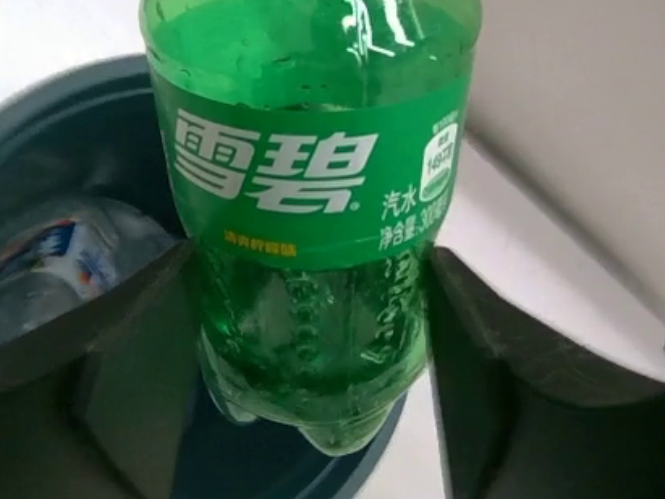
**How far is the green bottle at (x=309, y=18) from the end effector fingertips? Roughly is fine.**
Approx. 7 cm

